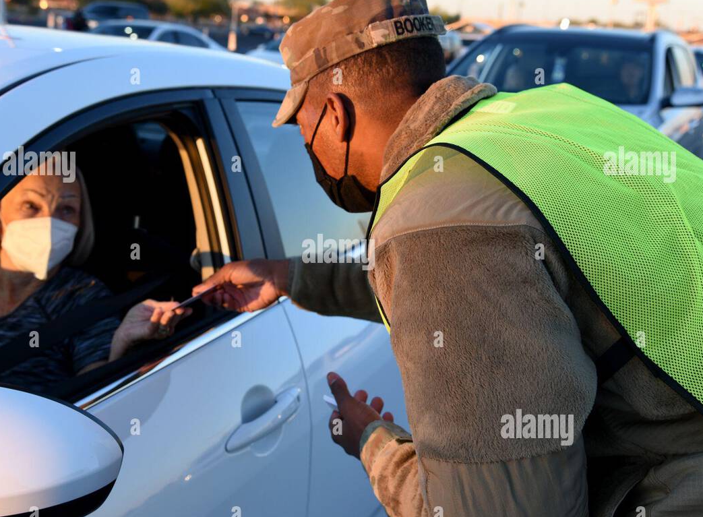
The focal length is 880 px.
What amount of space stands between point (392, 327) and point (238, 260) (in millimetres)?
1083

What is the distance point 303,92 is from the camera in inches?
66.6

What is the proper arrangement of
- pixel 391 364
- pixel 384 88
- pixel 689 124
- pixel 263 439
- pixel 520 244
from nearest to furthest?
1. pixel 520 244
2. pixel 384 88
3. pixel 263 439
4. pixel 391 364
5. pixel 689 124

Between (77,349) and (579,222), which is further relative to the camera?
(77,349)

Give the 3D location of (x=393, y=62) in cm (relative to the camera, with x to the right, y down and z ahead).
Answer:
(8, -35, 159)

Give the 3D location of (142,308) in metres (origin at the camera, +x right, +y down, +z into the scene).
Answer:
(-0.50, 0.12, 2.09)

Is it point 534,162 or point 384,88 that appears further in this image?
point 384,88

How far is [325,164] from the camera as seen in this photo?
173 centimetres

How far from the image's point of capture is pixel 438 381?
1156 mm

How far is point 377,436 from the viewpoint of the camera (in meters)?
1.50

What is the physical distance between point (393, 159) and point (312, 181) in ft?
3.96

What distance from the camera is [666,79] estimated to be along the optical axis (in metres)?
7.99

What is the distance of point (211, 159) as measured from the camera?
2281 mm

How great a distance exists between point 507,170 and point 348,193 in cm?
56

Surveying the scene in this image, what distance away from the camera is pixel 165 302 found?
7.22ft

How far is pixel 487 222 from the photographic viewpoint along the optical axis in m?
1.19

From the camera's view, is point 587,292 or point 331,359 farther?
point 331,359

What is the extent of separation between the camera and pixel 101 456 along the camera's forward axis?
1269mm

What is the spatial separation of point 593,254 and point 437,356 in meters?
0.26

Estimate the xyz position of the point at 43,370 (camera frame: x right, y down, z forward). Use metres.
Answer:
(-0.74, 0.27, 2.09)

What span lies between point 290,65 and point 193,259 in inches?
32.5

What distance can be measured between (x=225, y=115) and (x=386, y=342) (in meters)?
0.78

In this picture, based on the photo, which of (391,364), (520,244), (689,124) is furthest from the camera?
(689,124)
